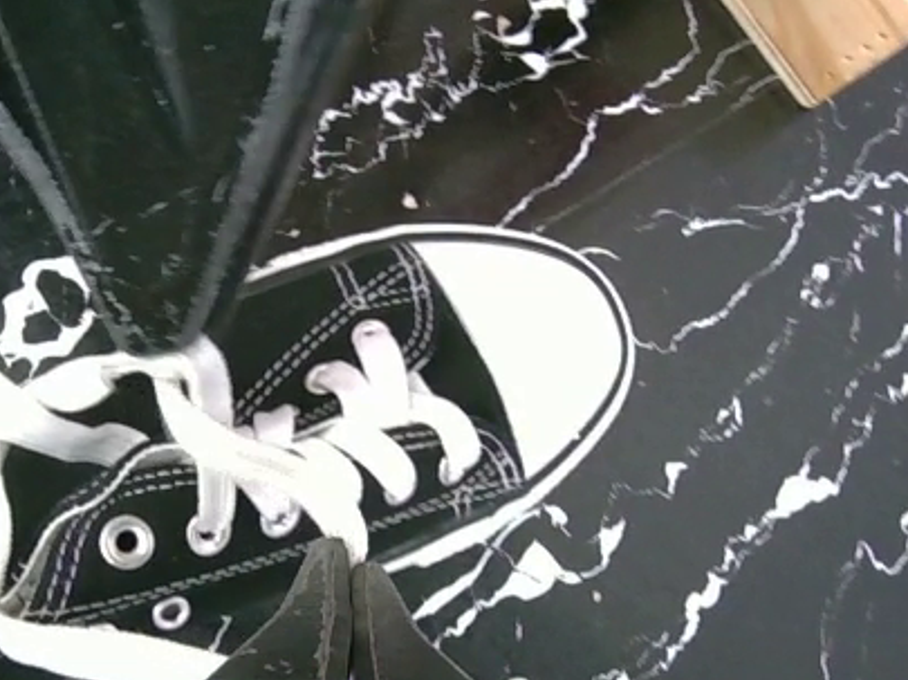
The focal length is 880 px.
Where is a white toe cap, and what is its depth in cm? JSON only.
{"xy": [543, 317], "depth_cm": 23.3}
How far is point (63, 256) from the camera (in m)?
0.242
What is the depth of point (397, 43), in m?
0.283
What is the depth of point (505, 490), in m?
0.229
